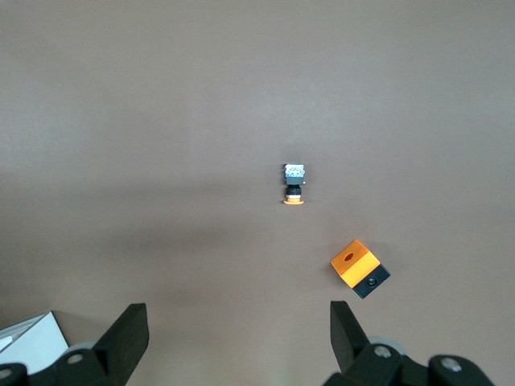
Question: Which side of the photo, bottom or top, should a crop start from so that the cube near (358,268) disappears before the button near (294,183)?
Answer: bottom

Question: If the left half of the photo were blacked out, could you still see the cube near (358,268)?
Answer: yes

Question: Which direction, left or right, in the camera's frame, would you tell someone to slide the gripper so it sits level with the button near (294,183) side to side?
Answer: right

